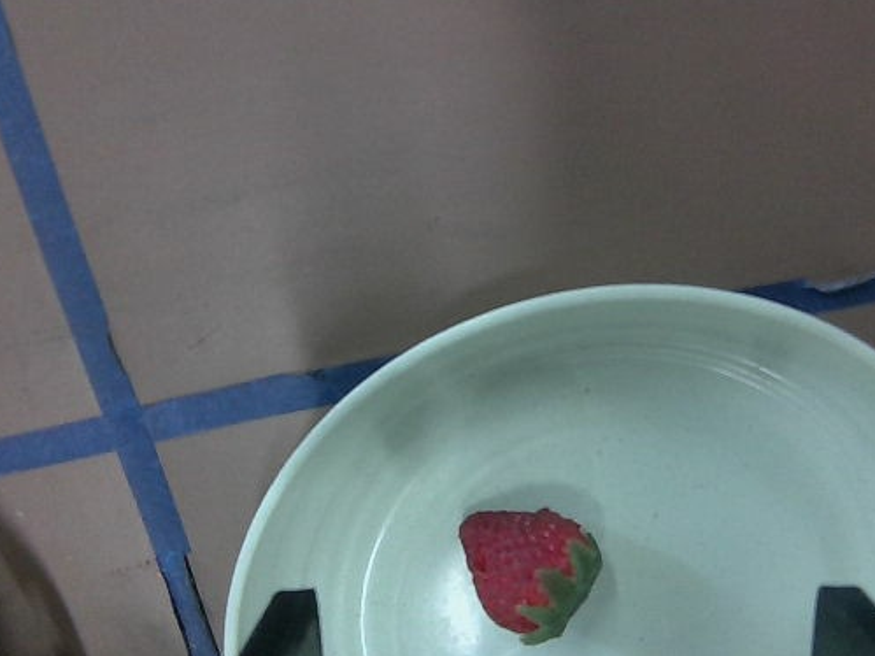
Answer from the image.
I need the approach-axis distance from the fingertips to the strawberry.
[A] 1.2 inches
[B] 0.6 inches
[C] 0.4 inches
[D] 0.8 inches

A

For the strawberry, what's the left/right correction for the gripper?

0.2 inches left

